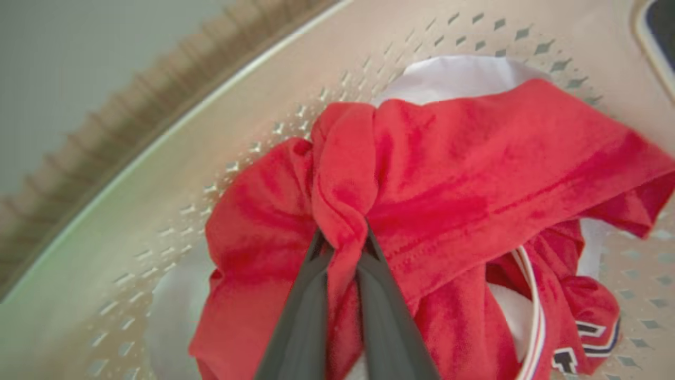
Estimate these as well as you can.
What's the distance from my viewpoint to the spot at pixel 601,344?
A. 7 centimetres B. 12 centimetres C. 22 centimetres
B

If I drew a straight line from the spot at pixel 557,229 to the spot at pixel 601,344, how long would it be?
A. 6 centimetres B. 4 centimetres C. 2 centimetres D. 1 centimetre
A

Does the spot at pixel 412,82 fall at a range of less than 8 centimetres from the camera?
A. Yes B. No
B

